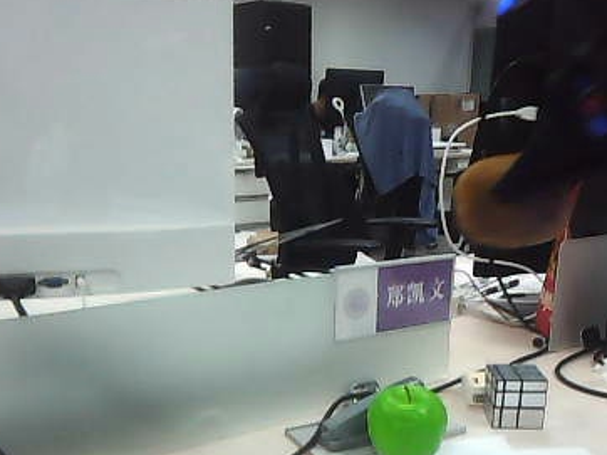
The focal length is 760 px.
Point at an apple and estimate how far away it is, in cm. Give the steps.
Pixel: (406, 413)
Edge pixels: (368, 426), (446, 426)
Apparent span = 446 - 368 = 78 px
Physical span ≈ 7.7 cm
Distance = focal length × physical span / apparent span = 760 × 7.7 / 78 = 75.0 cm
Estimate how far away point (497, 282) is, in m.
1.282
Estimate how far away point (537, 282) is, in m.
1.281
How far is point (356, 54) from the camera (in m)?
6.178
